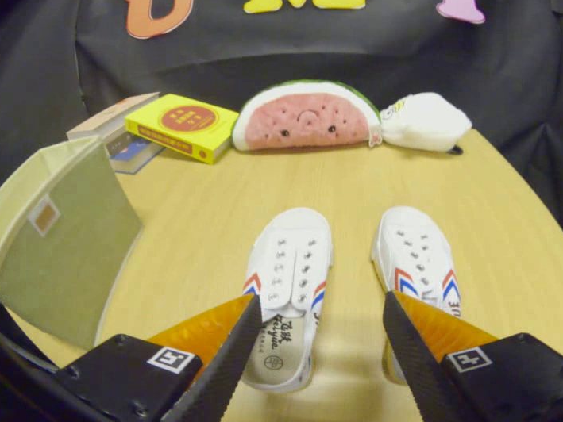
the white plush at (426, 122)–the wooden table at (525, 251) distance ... 32.4 centimetres
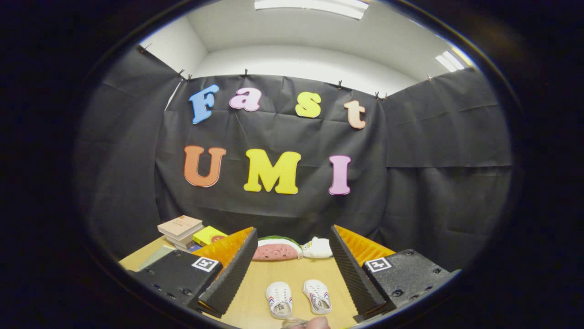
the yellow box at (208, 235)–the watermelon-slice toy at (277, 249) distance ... 36.4 centimetres
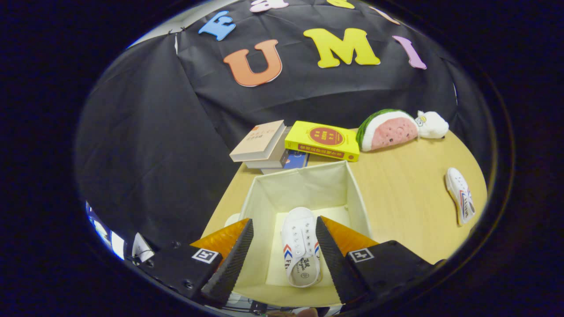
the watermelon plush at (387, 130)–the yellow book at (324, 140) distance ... 24.8 centimetres
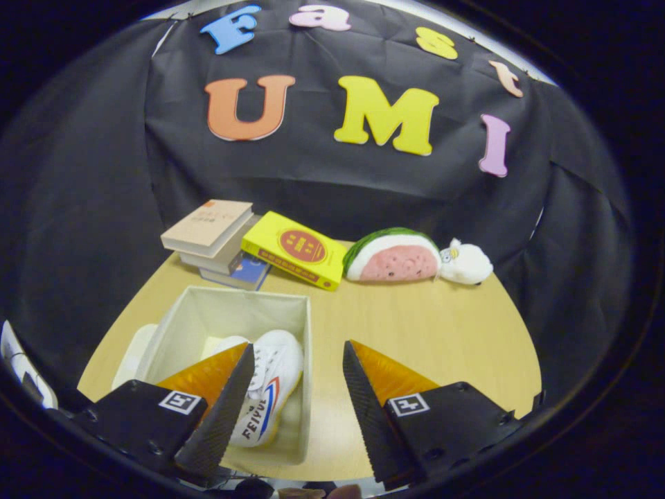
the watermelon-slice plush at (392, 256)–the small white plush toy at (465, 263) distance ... 23.0 centimetres
